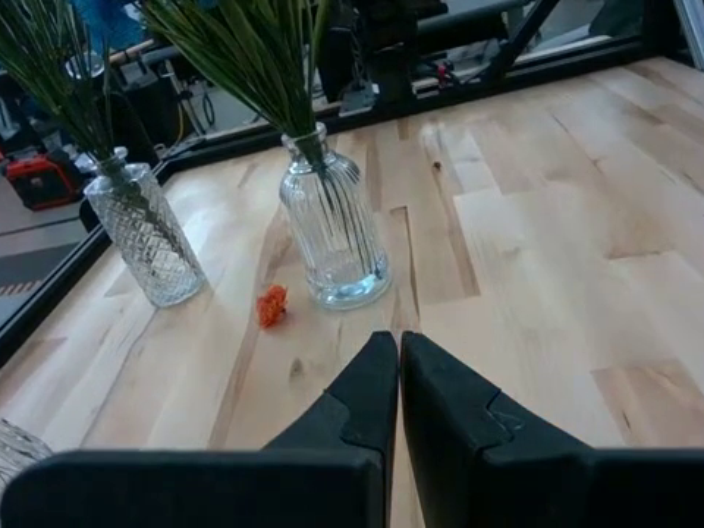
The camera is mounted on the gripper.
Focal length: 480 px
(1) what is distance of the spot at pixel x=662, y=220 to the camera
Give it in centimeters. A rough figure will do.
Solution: 34 cm.
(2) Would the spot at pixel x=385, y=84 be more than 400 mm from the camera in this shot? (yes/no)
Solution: Yes.
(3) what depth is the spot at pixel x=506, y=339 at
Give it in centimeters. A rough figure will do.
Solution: 29 cm.
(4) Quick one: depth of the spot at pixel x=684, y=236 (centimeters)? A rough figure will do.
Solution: 32 cm.
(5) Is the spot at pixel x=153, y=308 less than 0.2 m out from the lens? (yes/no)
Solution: No.
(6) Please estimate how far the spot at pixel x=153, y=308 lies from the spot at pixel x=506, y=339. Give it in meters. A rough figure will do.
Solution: 0.30 m.
